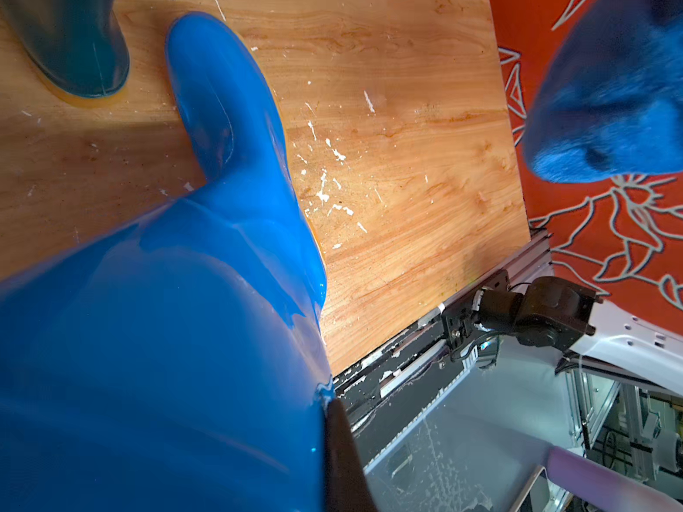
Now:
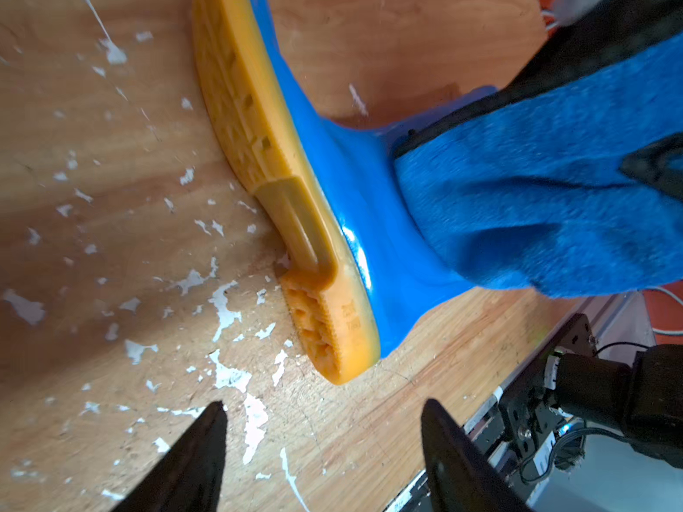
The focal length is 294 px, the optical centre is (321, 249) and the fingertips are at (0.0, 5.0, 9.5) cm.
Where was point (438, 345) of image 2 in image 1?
[405, 266]
